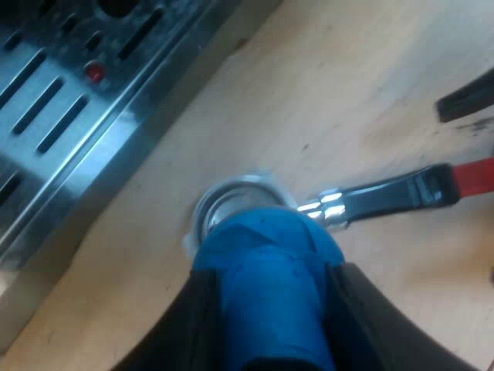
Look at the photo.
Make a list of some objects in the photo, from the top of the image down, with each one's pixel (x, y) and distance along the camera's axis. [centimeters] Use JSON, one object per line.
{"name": "stainless steel drip tray", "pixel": [88, 89], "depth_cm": 24.0}
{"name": "black handle", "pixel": [432, 186], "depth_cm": 28.0}

